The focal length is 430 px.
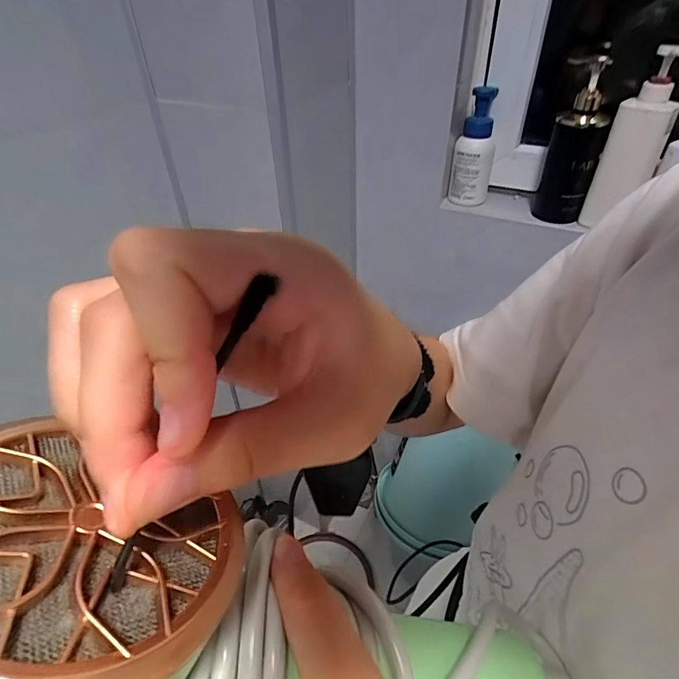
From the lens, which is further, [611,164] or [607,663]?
[611,164]

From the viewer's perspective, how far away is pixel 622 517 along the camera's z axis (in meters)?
0.171

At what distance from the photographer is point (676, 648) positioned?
144mm

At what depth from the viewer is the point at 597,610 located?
0.576 feet

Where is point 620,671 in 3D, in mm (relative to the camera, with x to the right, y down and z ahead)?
(105, 124, 161)

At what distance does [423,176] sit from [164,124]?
691 mm

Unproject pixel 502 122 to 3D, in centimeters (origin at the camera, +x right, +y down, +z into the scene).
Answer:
(27.7, -37.0, 73.3)

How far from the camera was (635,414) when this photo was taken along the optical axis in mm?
184

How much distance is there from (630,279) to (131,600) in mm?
235

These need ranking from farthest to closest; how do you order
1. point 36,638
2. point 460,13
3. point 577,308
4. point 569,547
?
point 460,13 → point 577,308 → point 569,547 → point 36,638

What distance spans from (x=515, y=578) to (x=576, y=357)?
0.125m

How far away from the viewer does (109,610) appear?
9.4 centimetres

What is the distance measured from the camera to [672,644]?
0.475ft

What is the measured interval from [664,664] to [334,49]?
2.720 feet

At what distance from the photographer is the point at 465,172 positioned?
0.746 meters

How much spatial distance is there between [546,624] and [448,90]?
107.1 cm

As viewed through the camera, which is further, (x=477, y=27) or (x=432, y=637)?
(x=477, y=27)

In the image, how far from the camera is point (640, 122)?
636 millimetres

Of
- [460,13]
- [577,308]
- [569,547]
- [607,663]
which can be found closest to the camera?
[607,663]

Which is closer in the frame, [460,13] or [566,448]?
[566,448]

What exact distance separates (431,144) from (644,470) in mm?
1049

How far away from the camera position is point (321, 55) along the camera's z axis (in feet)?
2.222

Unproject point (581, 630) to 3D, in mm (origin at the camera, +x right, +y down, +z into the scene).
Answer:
(103, 123, 183)
